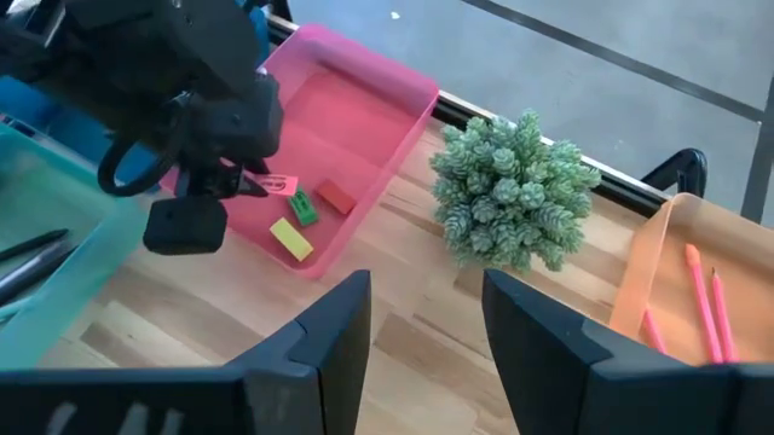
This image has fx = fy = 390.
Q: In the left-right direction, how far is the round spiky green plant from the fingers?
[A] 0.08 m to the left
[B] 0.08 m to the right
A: [B] 0.08 m to the right
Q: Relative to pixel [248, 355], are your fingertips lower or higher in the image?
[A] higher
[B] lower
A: [A] higher
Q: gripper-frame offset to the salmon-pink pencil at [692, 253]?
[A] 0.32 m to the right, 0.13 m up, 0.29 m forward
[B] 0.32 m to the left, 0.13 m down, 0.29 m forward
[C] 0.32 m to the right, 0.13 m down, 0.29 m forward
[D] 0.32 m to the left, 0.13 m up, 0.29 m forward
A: [C] 0.32 m to the right, 0.13 m down, 0.29 m forward
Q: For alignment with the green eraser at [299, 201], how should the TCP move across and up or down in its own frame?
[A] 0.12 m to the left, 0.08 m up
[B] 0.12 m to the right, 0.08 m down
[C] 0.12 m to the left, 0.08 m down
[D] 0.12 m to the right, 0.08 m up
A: [C] 0.12 m to the left, 0.08 m down
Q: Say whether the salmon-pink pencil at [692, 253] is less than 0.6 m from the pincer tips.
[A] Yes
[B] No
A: [A] Yes
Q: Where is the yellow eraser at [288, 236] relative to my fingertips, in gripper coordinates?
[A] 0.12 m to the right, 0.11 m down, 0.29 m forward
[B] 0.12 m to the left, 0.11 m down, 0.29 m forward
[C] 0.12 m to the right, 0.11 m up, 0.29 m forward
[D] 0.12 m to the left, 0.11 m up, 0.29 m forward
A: [B] 0.12 m to the left, 0.11 m down, 0.29 m forward
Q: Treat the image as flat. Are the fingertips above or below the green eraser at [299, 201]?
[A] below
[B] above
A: [A] below
